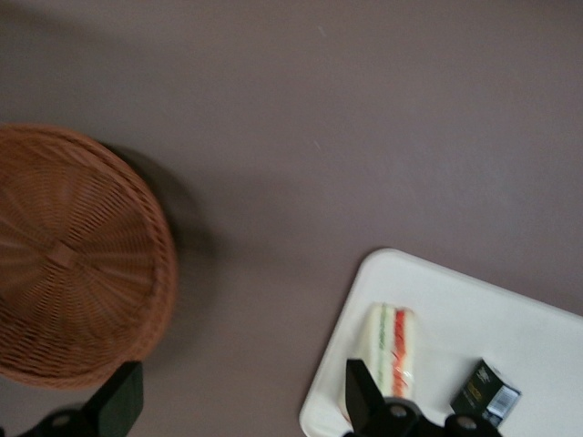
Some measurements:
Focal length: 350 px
The range from the camera to the spot at pixel (375, 367) is 0.370 m.
The image puts the spot at pixel (222, 411) at a depth of 0.442 m.
Measured in 3D, the distance from the spot at pixel (416, 277) to the spot at pixel (222, 411) is 0.291 m.
